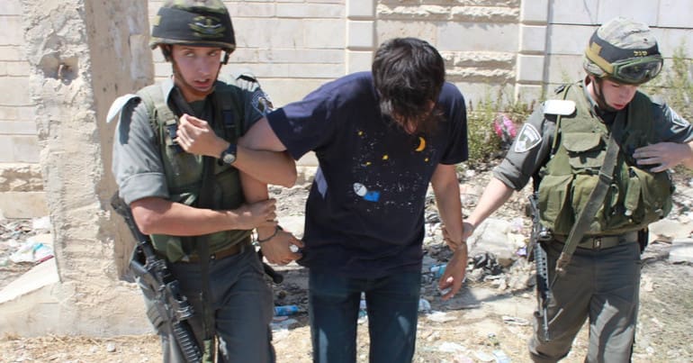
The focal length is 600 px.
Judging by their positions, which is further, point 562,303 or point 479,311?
point 479,311

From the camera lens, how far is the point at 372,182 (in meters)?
2.19

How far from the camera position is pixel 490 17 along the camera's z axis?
6895 mm

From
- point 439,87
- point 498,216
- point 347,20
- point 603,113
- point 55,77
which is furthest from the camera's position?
point 347,20

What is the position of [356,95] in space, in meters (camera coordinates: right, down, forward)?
(0.04, -0.30, 2.11)

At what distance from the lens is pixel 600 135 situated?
8.47 ft

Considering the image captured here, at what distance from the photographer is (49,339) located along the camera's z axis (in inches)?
152

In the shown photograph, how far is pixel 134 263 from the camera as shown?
89.3 inches

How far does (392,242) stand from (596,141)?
3.34 feet

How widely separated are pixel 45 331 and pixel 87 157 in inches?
47.1

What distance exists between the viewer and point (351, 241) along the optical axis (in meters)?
2.25

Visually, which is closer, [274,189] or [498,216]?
[498,216]

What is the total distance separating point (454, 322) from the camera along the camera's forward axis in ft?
13.3

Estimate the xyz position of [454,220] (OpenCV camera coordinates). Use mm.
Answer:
(440, 158, 2471)

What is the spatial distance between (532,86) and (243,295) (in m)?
5.61

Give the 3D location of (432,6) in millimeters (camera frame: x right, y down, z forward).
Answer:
(977, -1985, 6871)

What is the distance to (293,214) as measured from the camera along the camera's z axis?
20.4 feet

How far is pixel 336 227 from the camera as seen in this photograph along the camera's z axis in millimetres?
2262

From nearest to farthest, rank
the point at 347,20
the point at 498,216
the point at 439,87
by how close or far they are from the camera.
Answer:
the point at 439,87 → the point at 498,216 → the point at 347,20

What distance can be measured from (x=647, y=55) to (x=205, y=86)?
173cm

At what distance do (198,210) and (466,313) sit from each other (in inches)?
103

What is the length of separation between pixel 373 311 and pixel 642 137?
137 centimetres
